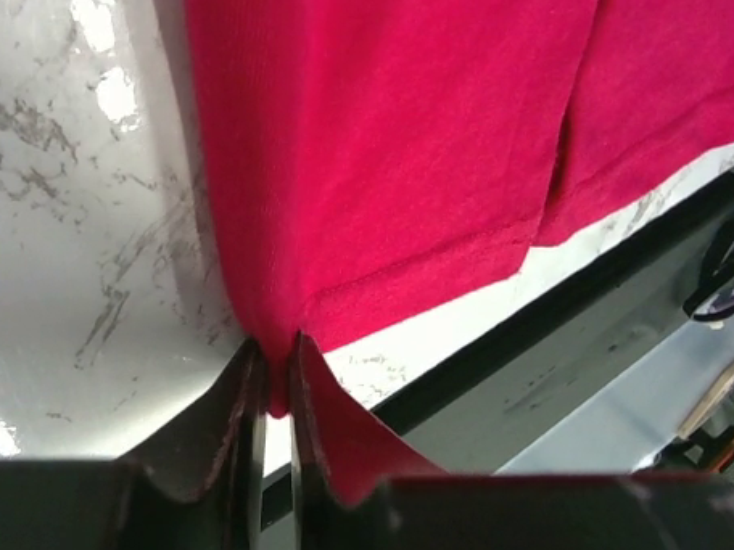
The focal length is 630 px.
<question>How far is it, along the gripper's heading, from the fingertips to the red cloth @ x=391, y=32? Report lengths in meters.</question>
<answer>That'd be 0.020 m.</answer>
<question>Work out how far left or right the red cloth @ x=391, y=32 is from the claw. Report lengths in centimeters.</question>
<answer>From here, 2.1 cm right.</answer>
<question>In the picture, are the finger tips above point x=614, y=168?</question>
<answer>No.</answer>
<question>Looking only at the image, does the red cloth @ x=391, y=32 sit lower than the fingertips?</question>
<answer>No.</answer>
